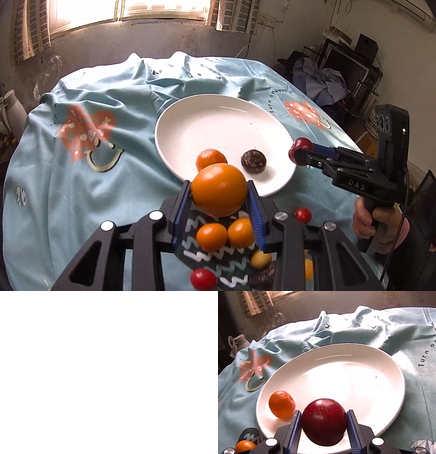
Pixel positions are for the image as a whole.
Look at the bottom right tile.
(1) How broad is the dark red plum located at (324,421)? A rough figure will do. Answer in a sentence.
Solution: Side to side, the width of the dark red plum located at (324,421) is about 37 mm.
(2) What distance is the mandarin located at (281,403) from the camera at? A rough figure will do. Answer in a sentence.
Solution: From where the picture was taken, the mandarin located at (281,403) is about 214 mm away.
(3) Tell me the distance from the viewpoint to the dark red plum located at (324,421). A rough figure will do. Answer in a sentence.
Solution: From where the picture was taken, the dark red plum located at (324,421) is about 105 mm away.
